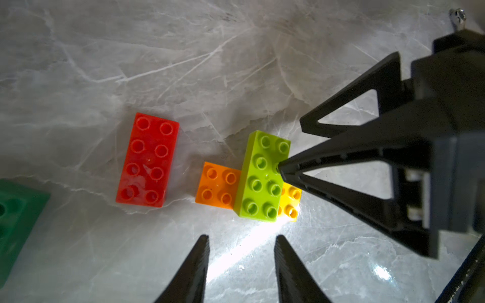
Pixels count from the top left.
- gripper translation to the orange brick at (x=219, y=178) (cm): 2 to the left, then 0 up, then 5 forward
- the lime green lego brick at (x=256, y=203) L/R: right
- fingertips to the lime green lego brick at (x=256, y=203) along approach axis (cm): 4
